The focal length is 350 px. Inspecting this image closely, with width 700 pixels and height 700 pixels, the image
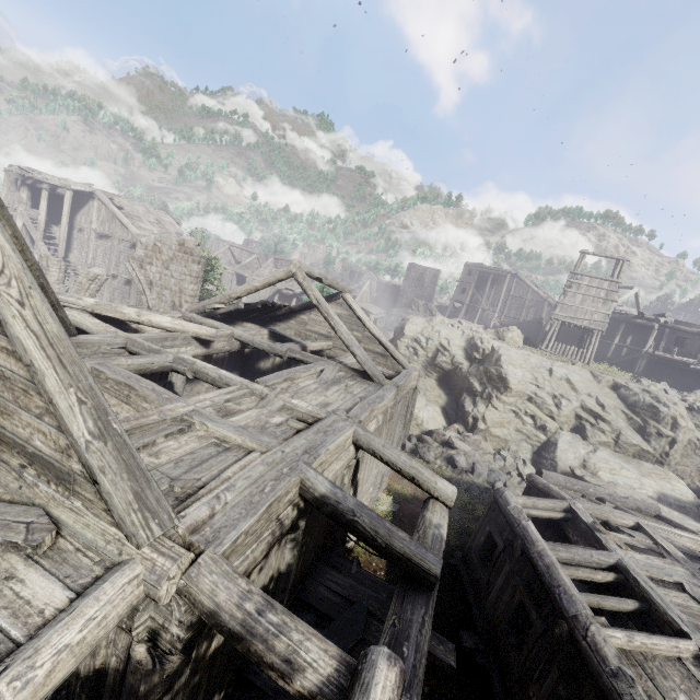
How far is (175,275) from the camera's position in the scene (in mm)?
15836

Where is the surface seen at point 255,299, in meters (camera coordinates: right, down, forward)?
(-11.96, -6.43, 44.25)

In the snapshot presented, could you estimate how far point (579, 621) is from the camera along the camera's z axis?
6484mm

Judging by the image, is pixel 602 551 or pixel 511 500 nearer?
pixel 602 551

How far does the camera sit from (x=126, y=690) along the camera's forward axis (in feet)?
10.4

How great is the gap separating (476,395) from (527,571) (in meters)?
14.7

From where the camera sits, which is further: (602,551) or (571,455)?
(571,455)

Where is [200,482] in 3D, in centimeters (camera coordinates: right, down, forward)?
(-198, 176, 463)

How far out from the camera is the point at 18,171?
2594 centimetres

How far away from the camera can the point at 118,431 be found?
3.63m

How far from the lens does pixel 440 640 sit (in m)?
6.72

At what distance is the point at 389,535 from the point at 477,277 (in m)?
50.4

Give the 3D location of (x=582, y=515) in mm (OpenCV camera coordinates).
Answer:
(6770, 4827, 10195)

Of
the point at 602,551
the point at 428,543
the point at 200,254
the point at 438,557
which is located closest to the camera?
the point at 438,557

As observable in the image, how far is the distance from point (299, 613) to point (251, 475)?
3473 millimetres

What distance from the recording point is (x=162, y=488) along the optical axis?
442 cm

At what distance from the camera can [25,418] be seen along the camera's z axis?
12.3 ft

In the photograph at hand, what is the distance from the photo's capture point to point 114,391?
6648mm

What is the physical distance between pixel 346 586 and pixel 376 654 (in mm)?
4860

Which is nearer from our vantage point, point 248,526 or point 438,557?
point 248,526

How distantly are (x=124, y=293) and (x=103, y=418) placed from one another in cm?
2977

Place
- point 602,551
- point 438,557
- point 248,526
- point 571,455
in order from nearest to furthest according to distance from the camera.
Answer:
point 248,526 → point 438,557 → point 602,551 → point 571,455

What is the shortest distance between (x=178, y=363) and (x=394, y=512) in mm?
9769
